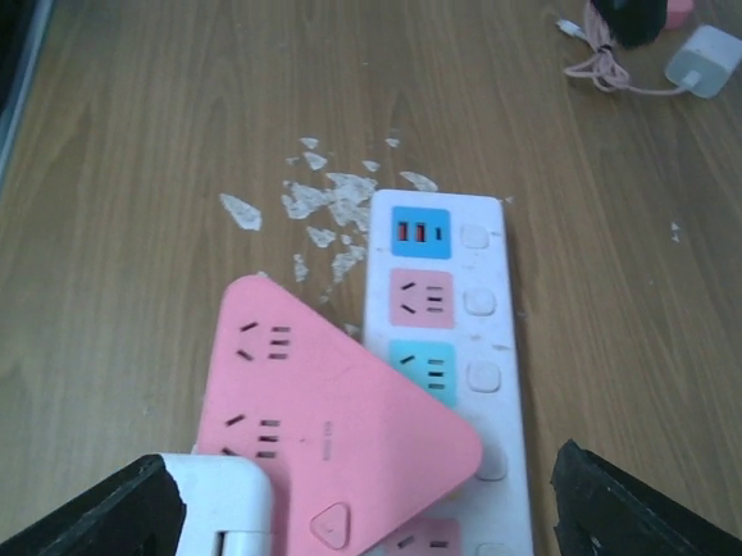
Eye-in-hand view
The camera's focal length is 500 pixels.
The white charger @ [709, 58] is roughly 4.3 centimeters across.
